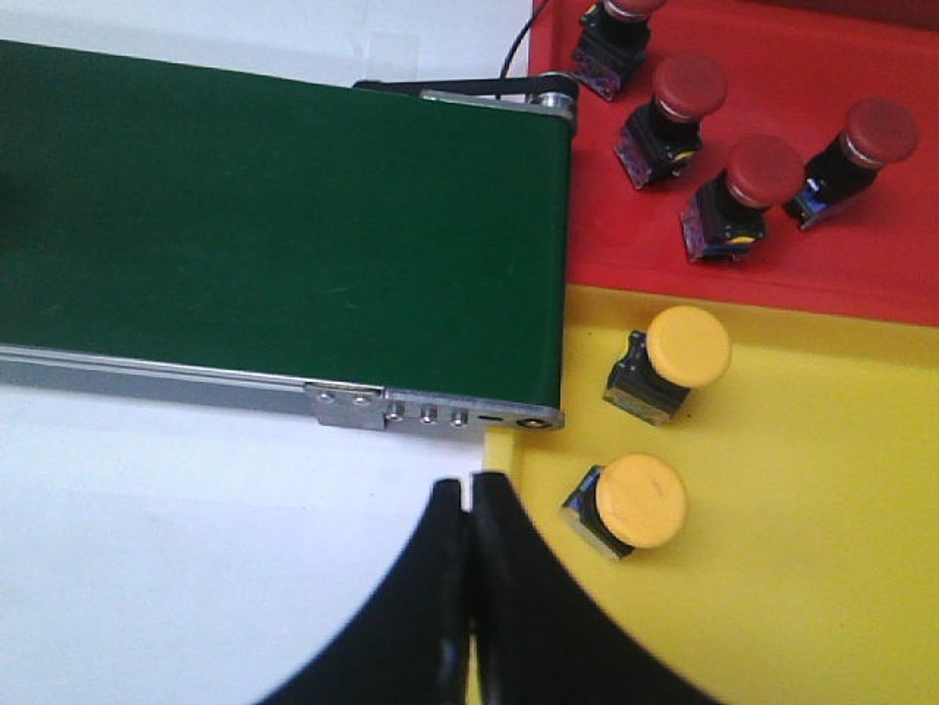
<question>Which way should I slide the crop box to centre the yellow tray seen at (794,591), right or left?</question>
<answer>right</answer>
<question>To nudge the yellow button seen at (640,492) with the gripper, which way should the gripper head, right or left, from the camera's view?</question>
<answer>right</answer>
